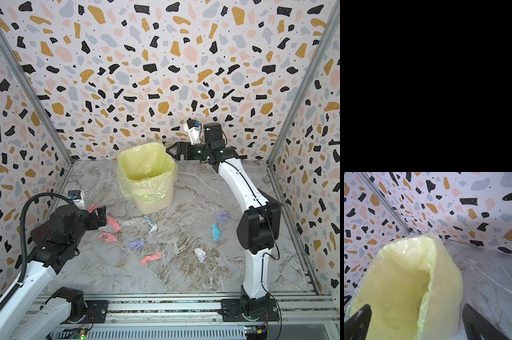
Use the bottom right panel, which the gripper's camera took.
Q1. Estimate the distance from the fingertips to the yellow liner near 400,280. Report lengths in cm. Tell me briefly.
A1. Roughly 24.7 centimeters.

